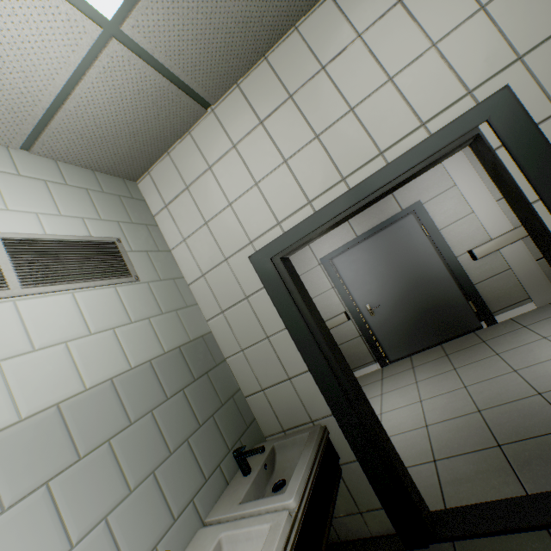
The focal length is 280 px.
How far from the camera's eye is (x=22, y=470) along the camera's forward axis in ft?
3.28

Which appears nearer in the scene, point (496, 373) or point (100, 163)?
point (100, 163)

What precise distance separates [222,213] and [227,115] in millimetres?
696

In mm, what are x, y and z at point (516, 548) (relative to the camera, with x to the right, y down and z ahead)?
(1311, 1484, 1496)

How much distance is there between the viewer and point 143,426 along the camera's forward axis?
55.9 inches

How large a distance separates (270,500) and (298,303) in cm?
109

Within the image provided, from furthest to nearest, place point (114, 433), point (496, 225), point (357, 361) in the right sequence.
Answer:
point (357, 361) → point (496, 225) → point (114, 433)

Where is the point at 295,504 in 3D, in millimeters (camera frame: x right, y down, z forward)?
(90, 1018, 1227)

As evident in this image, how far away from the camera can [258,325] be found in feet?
6.75

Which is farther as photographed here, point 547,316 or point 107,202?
point 547,316

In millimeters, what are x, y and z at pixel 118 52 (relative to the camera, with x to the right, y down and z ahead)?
(-804, -1144, 1410)

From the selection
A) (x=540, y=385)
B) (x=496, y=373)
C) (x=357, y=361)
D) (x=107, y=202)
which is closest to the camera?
(x=107, y=202)

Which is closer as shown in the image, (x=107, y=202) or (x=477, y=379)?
(x=107, y=202)

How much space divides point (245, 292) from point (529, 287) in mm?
4308

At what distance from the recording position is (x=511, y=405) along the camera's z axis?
2.46m

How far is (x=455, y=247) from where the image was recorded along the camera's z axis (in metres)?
4.27

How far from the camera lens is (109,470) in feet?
3.98

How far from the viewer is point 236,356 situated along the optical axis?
215 centimetres

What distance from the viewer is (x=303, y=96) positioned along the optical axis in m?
1.79

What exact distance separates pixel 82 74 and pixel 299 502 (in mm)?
2353

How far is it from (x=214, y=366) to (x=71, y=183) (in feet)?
5.17

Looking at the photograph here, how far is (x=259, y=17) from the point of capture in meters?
1.61

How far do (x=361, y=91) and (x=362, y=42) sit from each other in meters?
0.28
